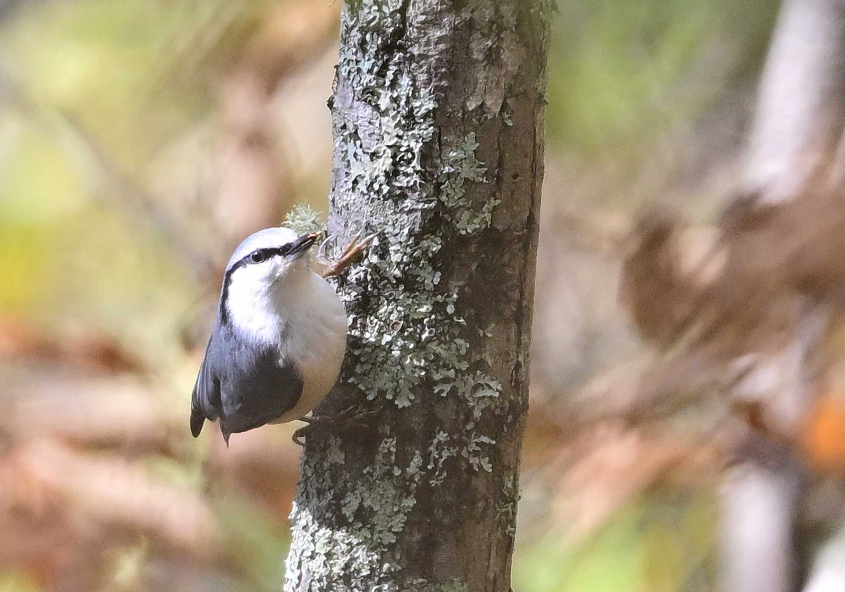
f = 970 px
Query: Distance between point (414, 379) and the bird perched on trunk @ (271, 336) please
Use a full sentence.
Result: The distance of point (414, 379) from the bird perched on trunk @ (271, 336) is about 0.072 m.
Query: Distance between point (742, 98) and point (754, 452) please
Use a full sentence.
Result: The distance of point (742, 98) from point (754, 452) is about 0.183 m.
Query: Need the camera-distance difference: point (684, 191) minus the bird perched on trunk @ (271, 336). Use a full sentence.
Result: The camera's distance to point (684, 191) is greater than its distance to the bird perched on trunk @ (271, 336) by 0.070 m.
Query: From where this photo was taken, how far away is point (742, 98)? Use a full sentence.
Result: Seen from the camera, point (742, 98) lies at a depth of 0.504 m.
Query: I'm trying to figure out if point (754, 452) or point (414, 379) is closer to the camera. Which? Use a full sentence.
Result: Between point (754, 452) and point (414, 379), the one closer to the camera is point (414, 379).
